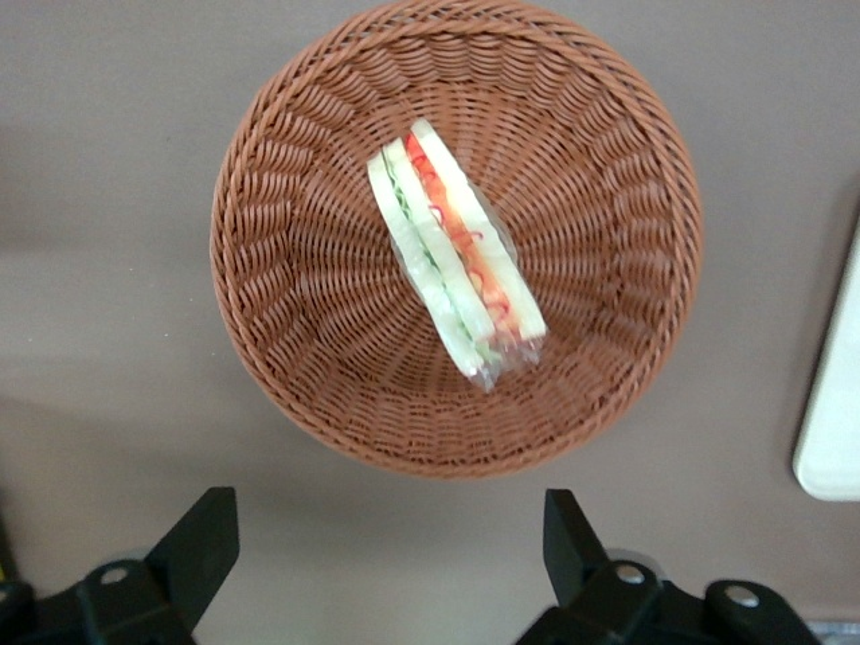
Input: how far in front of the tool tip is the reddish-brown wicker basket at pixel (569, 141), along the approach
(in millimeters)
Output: 188 mm
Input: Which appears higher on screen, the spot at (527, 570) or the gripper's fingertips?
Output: The gripper's fingertips
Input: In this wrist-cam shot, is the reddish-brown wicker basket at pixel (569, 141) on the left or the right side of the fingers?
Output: Right
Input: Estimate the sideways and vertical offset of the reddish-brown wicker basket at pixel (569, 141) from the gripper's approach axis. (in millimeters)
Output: 98 mm to the right / 141 mm up
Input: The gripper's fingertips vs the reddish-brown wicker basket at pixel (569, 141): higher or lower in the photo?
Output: Lower
